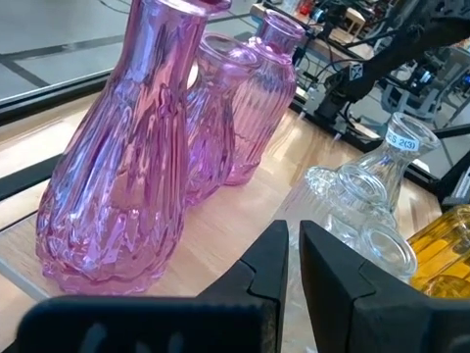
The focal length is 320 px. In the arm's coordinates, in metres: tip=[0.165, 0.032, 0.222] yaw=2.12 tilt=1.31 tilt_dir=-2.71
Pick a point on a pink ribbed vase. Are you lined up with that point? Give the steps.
Pink ribbed vase: at (229, 62)
Where the gripper would land if lowered straight down: below the image
Offset right in the image ≈ -0.041 m
Offset up in the image ≈ 0.100 m
Image right, in the arm's axes = (cos(yaw), sin(yaw)) = (cos(2.12), sin(2.12)) = (-0.522, 0.853)
Image up, in the arm's axes = (-sin(yaw), cos(yaw)) = (-0.853, -0.522)
Move = offset right × image right + offset up × image up = -0.041 × (-0.522, 0.853) + 0.100 × (-0.853, -0.522) = (-0.064, -0.087) m
New position = tip + move = (0.165, 0.032) + (-0.064, -0.087) = (0.101, -0.055) m
Distance to move = √((-0.064)² + (-0.087)²) = 0.108 m
Lined up (within 0.02 m)? 0.108 ≥ 0.02, so no
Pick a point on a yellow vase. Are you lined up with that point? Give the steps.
Yellow vase: at (468, 246)
Where the gripper would land if lowered straight down: below the image
Offset right in the image ≈ 0.131 m
Offset up in the image ≈ 0.056 m
Image right, in the arm's axes = (cos(yaw), sin(yaw)) = (cos(2.12), sin(2.12)) = (-0.522, 0.853)
Image up, in the arm's axes = (-sin(yaw), cos(yaw)) = (-0.853, -0.522)
Move = offset right × image right + offset up × image up = 0.131 × (-0.522, 0.853) + 0.056 × (-0.853, -0.522) = (-0.116, 0.083) m
New position = tip + move = (0.165, 0.032) + (-0.116, 0.083) = (0.049, 0.115) m
Distance to move = √((-0.116)² + 0.083²) = 0.143 m
Lined up (within 0.02 m)? 0.143 ≥ 0.02, so no
